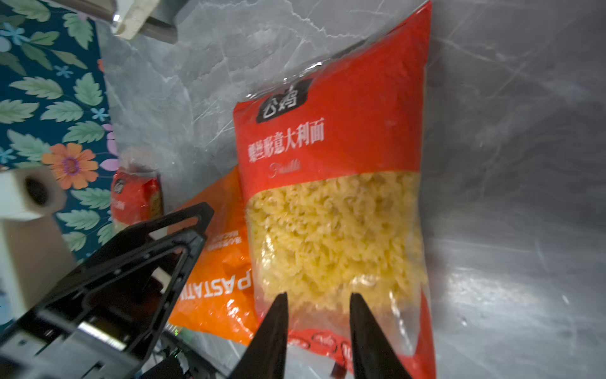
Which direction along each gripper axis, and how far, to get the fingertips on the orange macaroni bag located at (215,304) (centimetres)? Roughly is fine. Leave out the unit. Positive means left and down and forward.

[+11, +13, +9]

